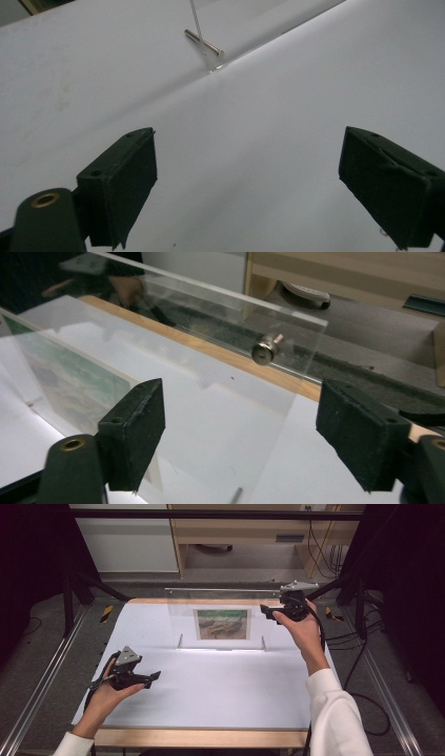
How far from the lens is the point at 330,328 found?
1477mm

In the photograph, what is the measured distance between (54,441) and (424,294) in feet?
4.411

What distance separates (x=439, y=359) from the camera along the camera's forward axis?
1.245m

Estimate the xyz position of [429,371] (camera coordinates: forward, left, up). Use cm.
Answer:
(122.5, -112.3, 3.5)

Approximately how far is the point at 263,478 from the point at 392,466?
215 millimetres

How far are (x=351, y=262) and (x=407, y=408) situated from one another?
72.6 cm

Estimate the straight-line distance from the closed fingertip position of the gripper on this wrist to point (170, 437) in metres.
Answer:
0.212

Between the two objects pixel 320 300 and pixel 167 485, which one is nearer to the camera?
pixel 167 485

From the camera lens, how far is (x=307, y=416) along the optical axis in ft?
1.056

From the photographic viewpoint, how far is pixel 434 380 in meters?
1.179

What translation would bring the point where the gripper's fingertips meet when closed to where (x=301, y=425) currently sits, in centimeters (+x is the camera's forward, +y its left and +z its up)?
(19.9, -10.0, -5.9)

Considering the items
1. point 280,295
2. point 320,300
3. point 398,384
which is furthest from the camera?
point 280,295

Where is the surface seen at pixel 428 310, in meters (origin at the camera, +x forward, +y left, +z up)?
(0.989, -0.901, 0.294)

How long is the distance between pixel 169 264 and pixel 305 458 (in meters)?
1.558

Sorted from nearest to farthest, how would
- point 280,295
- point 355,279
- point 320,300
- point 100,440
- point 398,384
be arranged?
point 100,440, point 355,279, point 398,384, point 320,300, point 280,295

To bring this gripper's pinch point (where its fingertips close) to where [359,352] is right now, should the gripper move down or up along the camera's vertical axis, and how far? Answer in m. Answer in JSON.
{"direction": "up", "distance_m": 0.155}

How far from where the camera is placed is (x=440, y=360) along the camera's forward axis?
123.6 centimetres

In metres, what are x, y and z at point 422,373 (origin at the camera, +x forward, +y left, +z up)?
(1.213, -1.073, 0.024)

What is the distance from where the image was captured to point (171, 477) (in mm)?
263

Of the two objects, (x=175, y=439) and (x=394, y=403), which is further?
(x=394, y=403)

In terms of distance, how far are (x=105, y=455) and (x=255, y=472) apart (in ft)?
0.767

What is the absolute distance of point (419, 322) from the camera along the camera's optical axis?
1527 mm

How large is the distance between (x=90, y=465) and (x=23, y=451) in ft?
1.049

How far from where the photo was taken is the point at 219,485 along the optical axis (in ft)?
0.848

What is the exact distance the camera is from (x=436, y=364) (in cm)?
124.5

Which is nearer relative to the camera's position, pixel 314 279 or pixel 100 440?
pixel 100 440

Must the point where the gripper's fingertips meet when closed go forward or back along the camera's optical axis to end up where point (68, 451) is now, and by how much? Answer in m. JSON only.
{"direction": "back", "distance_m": 0.053}
